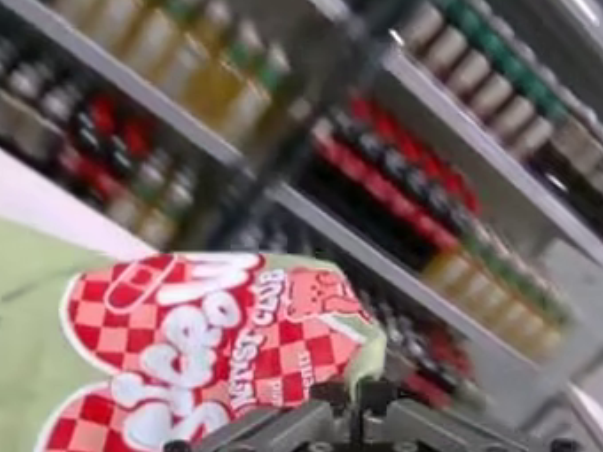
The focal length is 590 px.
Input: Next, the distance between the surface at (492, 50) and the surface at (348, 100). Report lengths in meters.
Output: 0.38 metres
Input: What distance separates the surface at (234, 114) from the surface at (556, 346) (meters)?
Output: 1.02 metres
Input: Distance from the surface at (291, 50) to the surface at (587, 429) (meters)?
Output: 1.08 metres
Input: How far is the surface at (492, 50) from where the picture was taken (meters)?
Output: 1.25 metres
